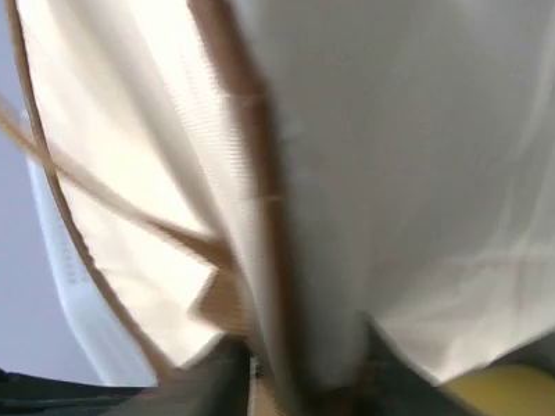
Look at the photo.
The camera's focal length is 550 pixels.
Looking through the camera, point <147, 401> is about 8.7 cm away.
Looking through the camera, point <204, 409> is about 8.1 cm away.
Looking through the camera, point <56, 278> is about 64.9 cm away.
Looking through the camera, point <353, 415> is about 10.8 cm away.
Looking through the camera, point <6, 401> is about 18.7 cm away.
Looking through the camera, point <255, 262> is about 9.8 cm away.
